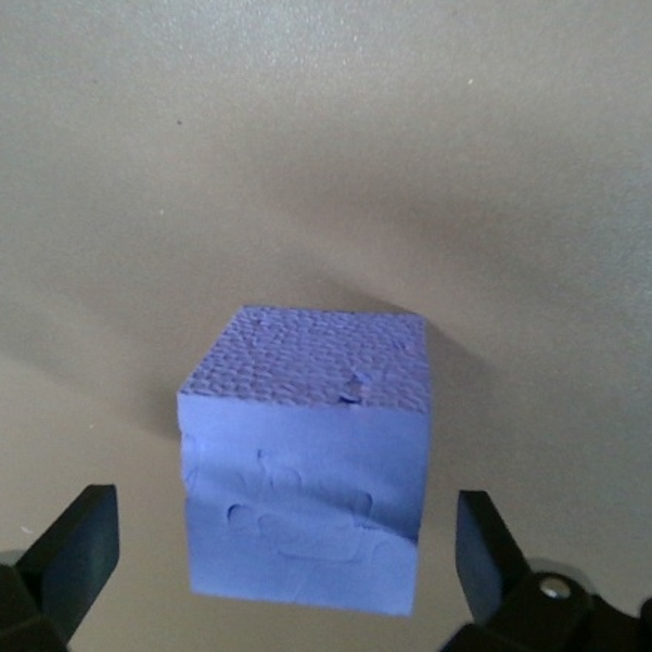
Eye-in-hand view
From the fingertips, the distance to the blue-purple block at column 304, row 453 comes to 4.0 cm.
